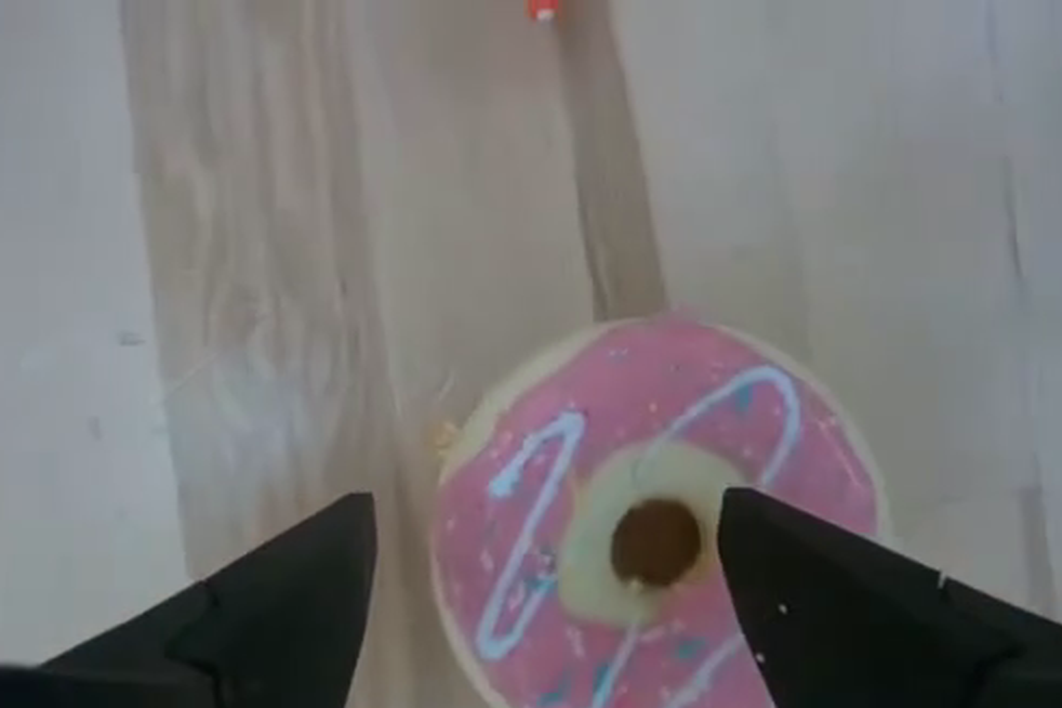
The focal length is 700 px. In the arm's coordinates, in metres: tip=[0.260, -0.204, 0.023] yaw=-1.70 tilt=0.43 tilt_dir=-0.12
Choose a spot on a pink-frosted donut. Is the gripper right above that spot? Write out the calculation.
Pink-frosted donut: pixel (660, 548)
Going straight down, the gripper lands at: (554, 515)
Gap right in the picture ≈ 0.019 m
Gap up in the picture ≈ -0.006 m
Picture right, in the arm's axes = (cos(yaw), sin(yaw)) = (cos(-1.70), sin(-1.70)) = (-0.129, -0.992)
Picture up, in the arm's axes = (-sin(yaw), cos(yaw)) = (0.992, -0.129)
Move = gap right × picture right + gap up × picture up = 0.019 × (-0.129, -0.992) + (-0.006) × (0.992, -0.129) = (-0.008, -0.018) m
Goal = tip + move = (0.260, -0.204) + (-0.008, -0.018) = (0.252, -0.222) m
Distance to move = √((-0.008)² + (-0.018)²) = 0.01970 m
Lined up (within 0.02 m)? 0.01970 < 0.02, so yes
